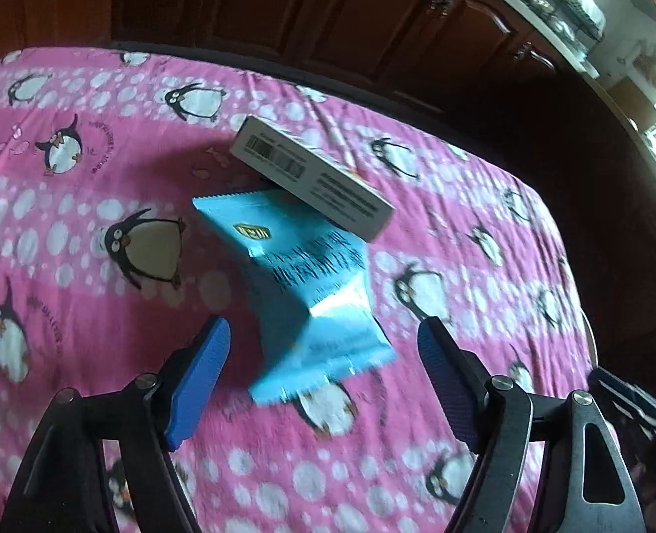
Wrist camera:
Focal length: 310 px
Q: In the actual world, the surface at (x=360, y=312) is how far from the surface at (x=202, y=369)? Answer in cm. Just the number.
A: 8.6
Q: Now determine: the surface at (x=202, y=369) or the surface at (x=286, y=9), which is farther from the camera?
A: surface at (x=286, y=9)
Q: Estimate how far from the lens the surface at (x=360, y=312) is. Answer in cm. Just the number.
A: 15.1
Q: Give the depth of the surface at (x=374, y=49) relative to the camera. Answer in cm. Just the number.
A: 94.5
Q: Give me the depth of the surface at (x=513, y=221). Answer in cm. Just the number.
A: 31.8
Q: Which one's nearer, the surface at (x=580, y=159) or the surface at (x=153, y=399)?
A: surface at (x=153, y=399)
